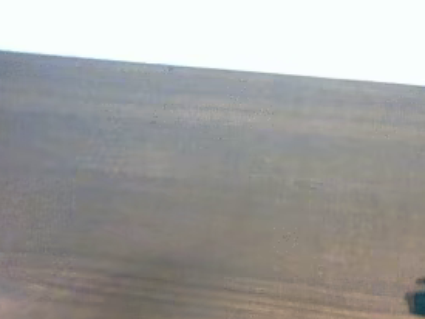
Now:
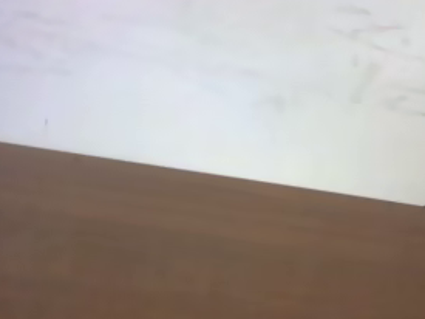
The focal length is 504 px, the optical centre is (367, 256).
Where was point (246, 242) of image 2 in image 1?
[317, 136]
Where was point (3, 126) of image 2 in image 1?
[107, 45]
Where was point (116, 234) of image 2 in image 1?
[218, 137]
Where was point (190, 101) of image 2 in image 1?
[256, 9]
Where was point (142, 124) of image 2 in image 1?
[218, 34]
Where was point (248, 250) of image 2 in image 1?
[319, 143]
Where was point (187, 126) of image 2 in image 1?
[256, 32]
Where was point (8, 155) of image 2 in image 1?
[117, 72]
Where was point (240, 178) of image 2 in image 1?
[304, 75]
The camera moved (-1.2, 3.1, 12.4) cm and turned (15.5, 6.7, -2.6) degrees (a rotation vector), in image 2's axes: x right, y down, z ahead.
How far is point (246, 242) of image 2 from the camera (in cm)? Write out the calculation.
Same point in image 1: (317, 136)
Lens distortion: small
Corrected for the turn = (317, 136) rotated by (-15.5, -6.7, 2.6) degrees = (261, 270)
Parallax in y = 270 − 242 = 28 px
Pixels from centre = 270 − 256 = 14 px
Depth = (focal length × move down − pixels from centre × move ahead) ÷ parallax = (504 × 3.1 − 14 × 12.4) ÷ 28 = (1562.4 − 173.6) ÷ 28 = 1388.8 ÷ 28 = 49.6 cm
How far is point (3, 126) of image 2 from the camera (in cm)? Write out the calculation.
Same point in image 1: (107, 45)
Lens distortion: too large to triangulate
Estimated depth ≈ 58.1 cm
